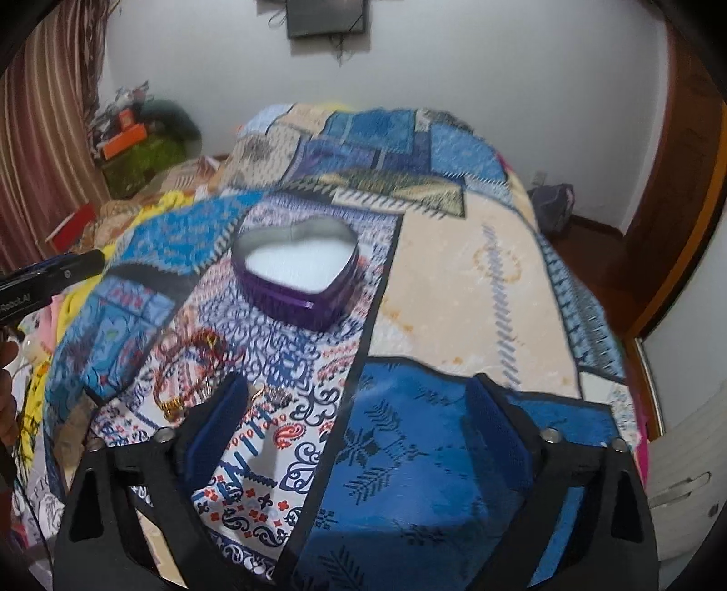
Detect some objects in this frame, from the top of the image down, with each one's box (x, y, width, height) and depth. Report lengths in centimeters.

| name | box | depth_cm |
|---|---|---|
| patchwork bedspread | [28, 104, 613, 486] | 10.6 |
| dark bag | [528, 184, 47, 51] | 113.2 |
| purple heart-shaped tin | [231, 216, 128, 115] | 17.7 |
| red beaded bracelet | [153, 328, 92, 94] | 17.4 |

